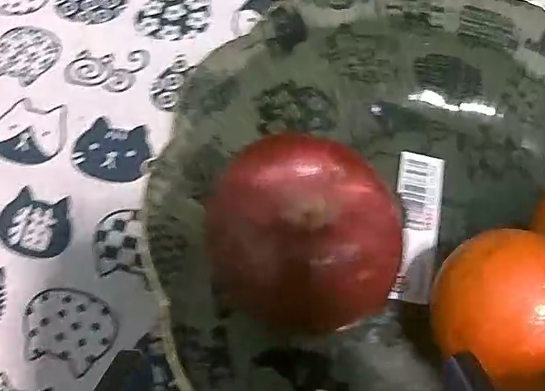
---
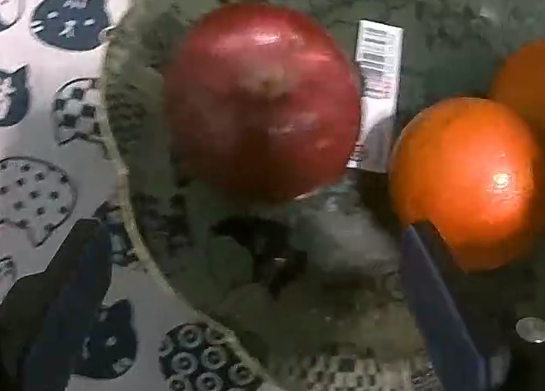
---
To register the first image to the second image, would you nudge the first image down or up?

Up.

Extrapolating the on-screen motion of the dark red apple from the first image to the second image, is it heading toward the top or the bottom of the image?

The top.

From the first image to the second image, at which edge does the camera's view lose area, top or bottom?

Top.

